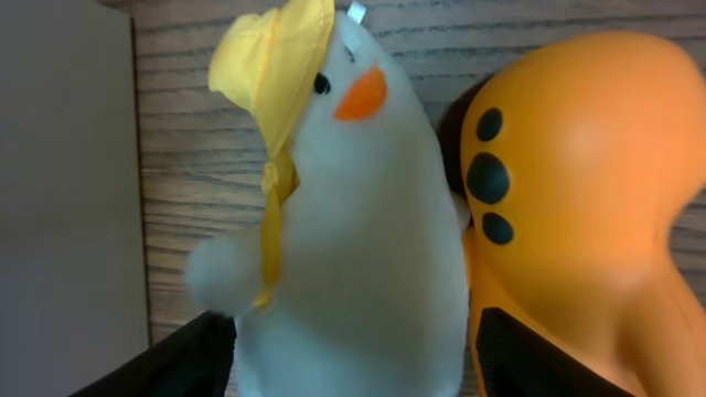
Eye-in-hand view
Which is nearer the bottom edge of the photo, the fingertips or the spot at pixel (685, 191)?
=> the fingertips
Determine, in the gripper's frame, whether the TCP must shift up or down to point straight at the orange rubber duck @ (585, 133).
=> up
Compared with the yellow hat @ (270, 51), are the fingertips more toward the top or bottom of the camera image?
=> bottom
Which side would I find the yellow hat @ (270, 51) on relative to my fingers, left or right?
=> left
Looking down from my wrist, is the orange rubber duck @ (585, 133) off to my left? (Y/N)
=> N
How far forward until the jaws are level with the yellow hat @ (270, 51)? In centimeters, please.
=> 3.0 centimeters
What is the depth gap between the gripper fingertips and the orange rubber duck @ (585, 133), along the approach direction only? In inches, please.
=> 0.4 inches
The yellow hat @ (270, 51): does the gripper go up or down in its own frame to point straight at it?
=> up
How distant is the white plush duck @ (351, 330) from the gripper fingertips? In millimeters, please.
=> 2 millimeters
